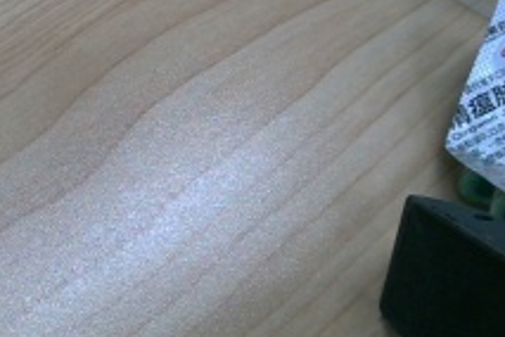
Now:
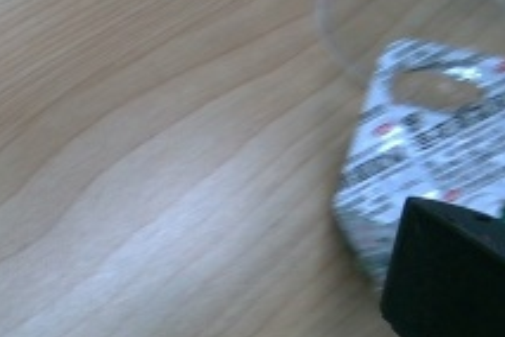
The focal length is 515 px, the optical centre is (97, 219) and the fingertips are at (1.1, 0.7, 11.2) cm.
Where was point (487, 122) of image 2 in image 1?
out of view
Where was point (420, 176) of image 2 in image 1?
out of view
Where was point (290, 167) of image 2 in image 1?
[382, 102]
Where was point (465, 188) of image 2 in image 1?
out of view
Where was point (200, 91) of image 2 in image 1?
[268, 11]
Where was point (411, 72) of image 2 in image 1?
out of view
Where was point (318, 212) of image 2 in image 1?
[425, 154]
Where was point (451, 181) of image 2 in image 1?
out of view
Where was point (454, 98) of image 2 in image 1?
out of view
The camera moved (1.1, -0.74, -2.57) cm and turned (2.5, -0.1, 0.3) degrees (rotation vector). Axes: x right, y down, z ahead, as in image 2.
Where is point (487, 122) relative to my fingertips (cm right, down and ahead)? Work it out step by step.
In image 1: out of view, so can't triangulate
Estimated depth ~ 12.4 cm
Right of the camera = (x - centre x) * depth / focal length = (487 - 97) * 12.4 / 515 = 9.4 cm
Down from the camera = (y - centre y) * depth / focal length = (122 - 219) * 12.4 / 515 = -2.3 cm
Offset = (right, down, depth) - fingertips = (9.4, -2.3, 12.4) - (1.1, 0.7, 11.2) = (8.3, -3.0, 1.2) cm
If I closed now, would that point be between the fingertips? no
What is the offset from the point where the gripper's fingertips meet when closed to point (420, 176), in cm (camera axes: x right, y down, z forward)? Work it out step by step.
In image 1: out of view, so can't triangulate
Estimated depth ~ 12.8 cm
Right of the camera = (x - centre x) * depth / focal length = (420 - 97) * 12.8 / 515 = 8.0 cm
Down from the camera = (y - centre y) * depth / focal length = (176 - 219) * 12.8 / 515 = -1.1 cm
Offset = (right, down, depth) - fingertips = (8.0, -1.1, 12.8) - (1.1, 0.7, 11.2) = (6.9, -1.8, 1.6) cm
If I closed now, would that point be between the fingertips? no
